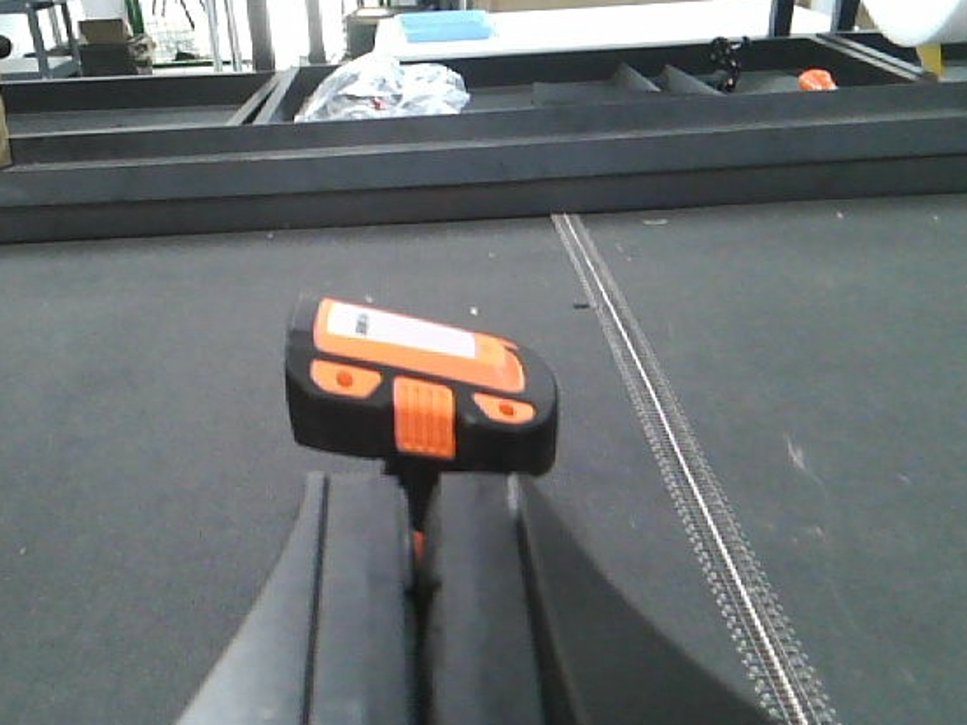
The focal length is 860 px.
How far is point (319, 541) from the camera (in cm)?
10.1
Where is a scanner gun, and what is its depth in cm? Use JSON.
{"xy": [419, 389], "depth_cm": 29.6}
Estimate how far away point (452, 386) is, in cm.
30.1
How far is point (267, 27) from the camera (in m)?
1.864
